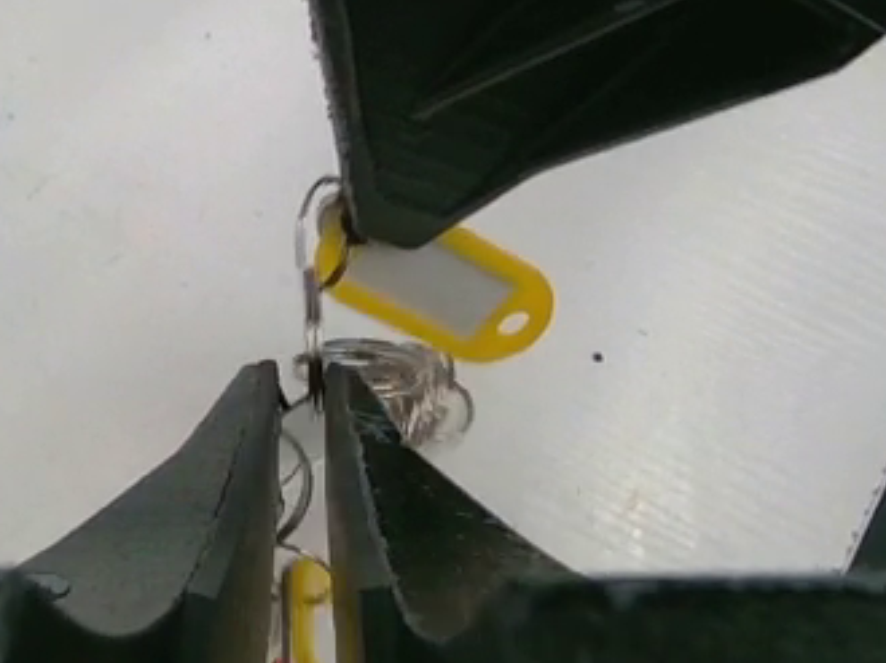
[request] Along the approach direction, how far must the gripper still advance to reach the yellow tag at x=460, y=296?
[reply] 31mm or so.
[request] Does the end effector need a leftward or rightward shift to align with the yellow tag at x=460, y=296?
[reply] For the yellow tag at x=460, y=296, it's right.
